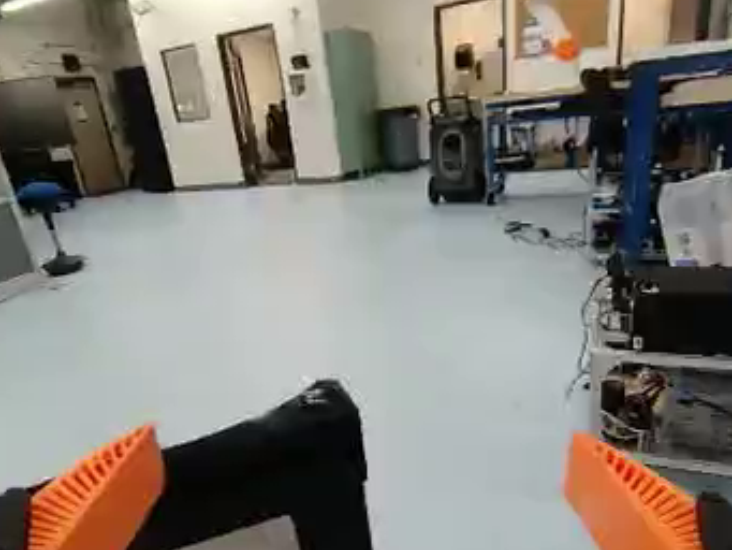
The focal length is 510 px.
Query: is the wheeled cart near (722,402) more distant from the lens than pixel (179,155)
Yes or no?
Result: no
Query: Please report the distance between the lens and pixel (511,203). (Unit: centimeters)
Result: 472.3 cm
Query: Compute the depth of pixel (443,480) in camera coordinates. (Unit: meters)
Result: 1.315 m
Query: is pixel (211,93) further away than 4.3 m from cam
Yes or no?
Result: yes
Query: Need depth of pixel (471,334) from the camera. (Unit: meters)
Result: 2.184 m
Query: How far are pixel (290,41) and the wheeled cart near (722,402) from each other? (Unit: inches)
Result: 274.2 in
